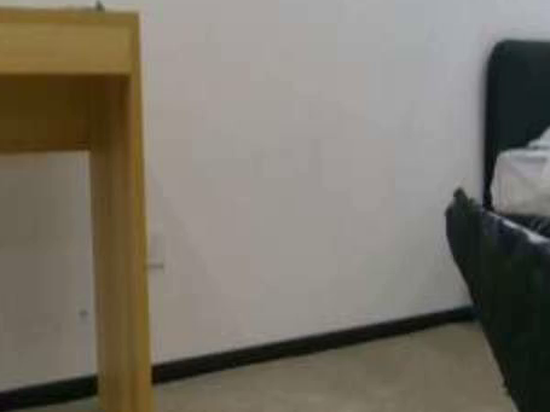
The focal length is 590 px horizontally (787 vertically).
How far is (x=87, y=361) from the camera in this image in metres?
1.665

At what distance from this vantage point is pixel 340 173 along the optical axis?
6.885 ft

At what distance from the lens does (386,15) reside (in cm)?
217.1

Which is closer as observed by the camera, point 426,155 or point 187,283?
point 187,283

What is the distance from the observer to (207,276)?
1.844 meters

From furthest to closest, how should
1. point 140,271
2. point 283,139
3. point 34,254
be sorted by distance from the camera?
point 283,139, point 34,254, point 140,271

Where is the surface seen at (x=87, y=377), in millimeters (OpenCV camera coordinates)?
(-551, 381, 1665)

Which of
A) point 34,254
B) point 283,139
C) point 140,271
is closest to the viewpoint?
point 140,271

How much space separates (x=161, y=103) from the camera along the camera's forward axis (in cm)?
174.6

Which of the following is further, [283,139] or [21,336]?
[283,139]

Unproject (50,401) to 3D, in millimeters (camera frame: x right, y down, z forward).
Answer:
(-642, 423, 1598)

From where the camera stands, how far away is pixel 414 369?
1937 mm

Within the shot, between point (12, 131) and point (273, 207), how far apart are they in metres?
0.853

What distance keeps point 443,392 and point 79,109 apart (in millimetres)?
1172

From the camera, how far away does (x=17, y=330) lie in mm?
1567

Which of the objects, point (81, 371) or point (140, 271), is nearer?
point (140, 271)

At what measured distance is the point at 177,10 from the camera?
1.758 meters

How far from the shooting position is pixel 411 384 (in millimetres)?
1806

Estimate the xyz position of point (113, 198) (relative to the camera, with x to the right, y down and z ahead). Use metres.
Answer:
(-0.395, -0.013, 1.395)

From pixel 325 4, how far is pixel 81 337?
113.8cm

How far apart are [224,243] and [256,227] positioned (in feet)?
0.398

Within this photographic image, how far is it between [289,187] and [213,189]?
27.7 centimetres

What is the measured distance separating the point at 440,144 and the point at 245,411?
1.155 meters
